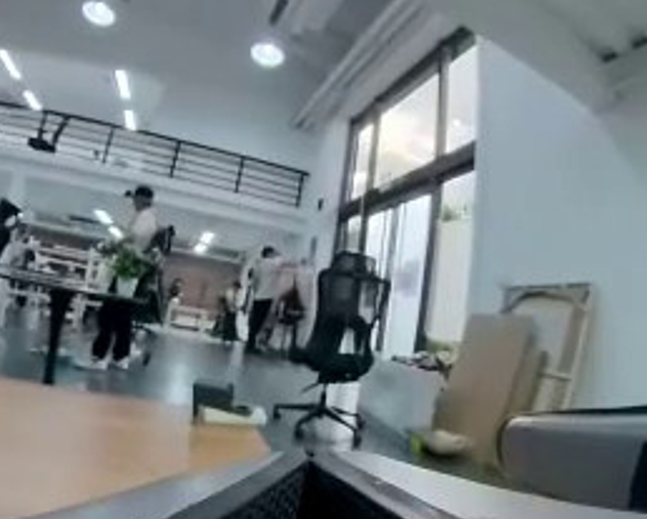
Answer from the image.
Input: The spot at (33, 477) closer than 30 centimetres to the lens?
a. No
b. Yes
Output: a
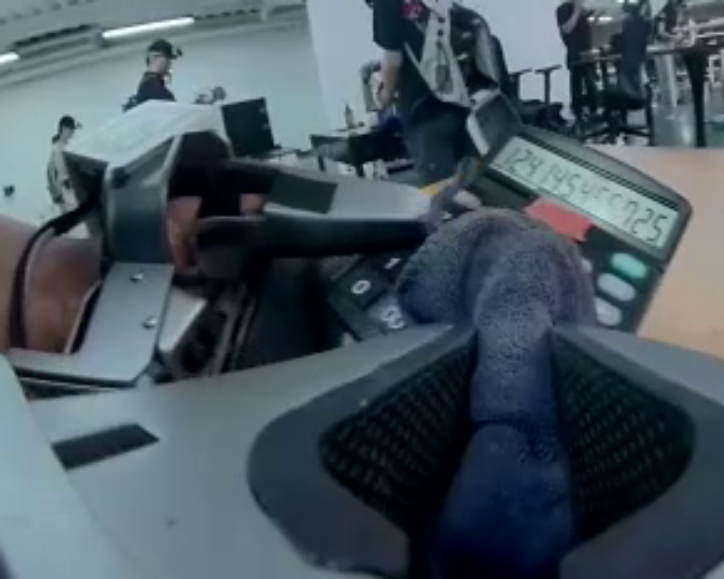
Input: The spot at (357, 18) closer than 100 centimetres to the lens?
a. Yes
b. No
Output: b
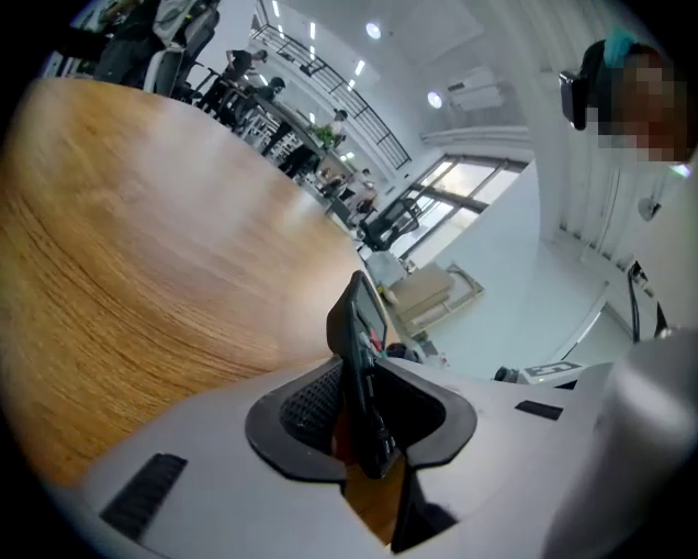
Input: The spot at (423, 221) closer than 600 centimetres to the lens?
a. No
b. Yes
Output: b
